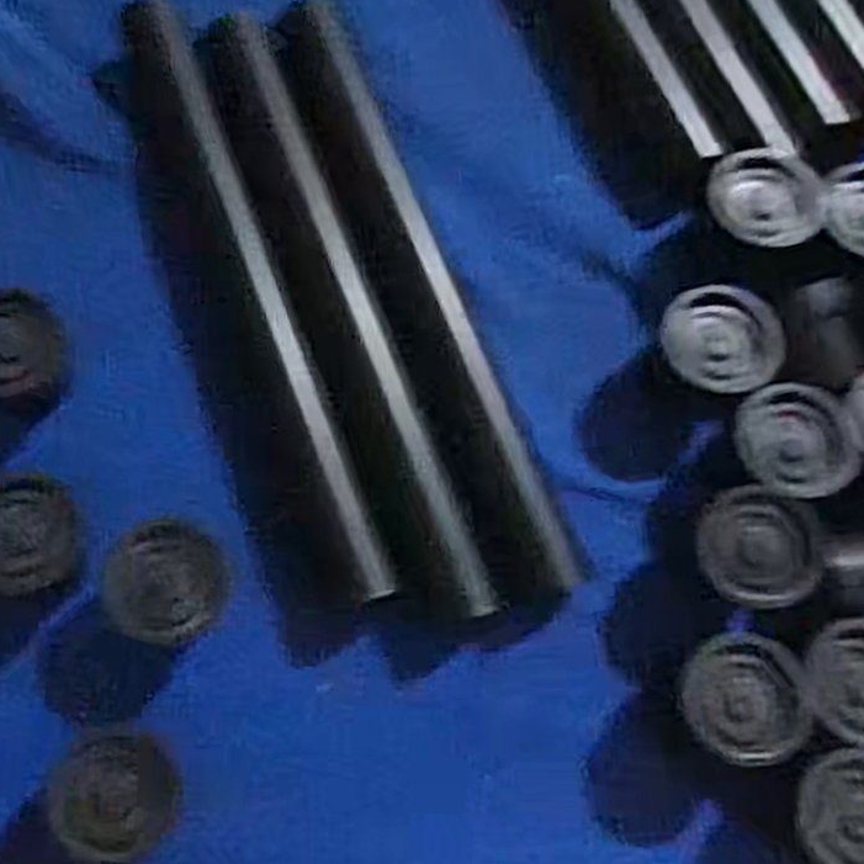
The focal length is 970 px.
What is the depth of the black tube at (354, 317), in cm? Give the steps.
Opposite edges: (216, 20), (464, 618)
Real size ~ 21.2 cm
Size in the image = sqrt((464 - 216)**2 + (618 - 20)**2) = 647 px
Distance = focal length * real size / size in the image = 970 * 21.2 / 647 = 31.8 cm
